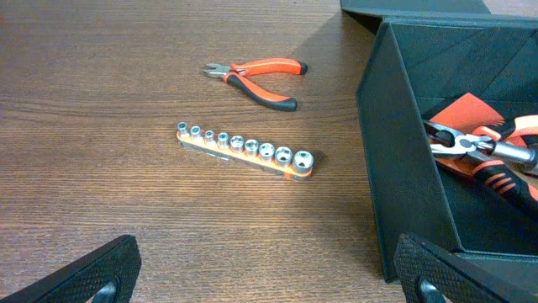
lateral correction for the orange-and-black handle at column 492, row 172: right
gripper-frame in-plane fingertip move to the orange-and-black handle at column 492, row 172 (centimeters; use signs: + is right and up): (16.6, -3.0)
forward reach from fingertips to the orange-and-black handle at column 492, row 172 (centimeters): 10.3
